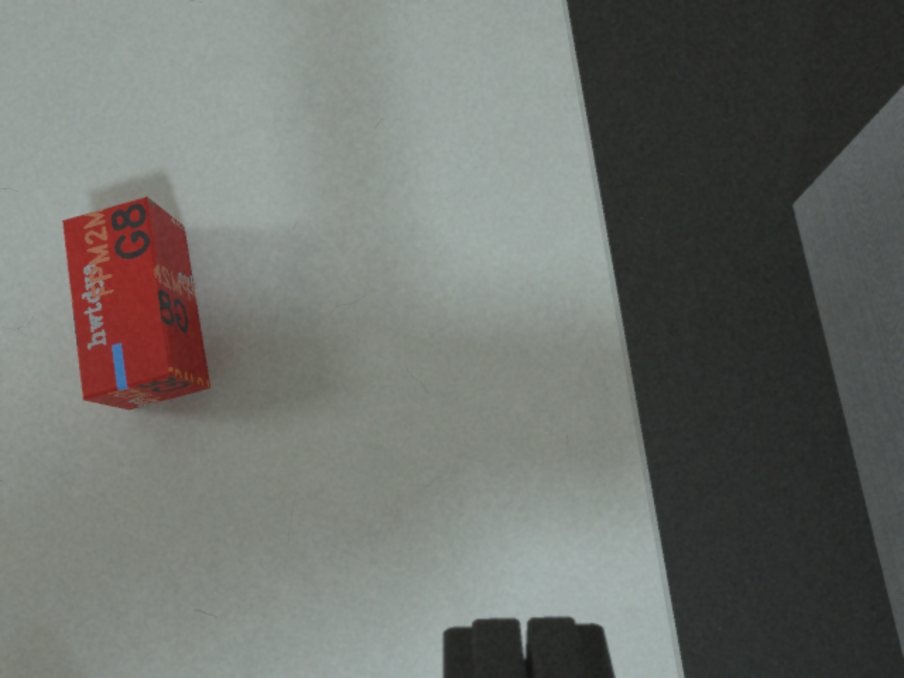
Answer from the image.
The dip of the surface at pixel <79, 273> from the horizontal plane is 0 deg.
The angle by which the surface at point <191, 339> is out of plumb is 0 deg.
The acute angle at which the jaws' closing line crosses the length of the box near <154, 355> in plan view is 77 deg.
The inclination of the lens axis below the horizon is 76 deg.
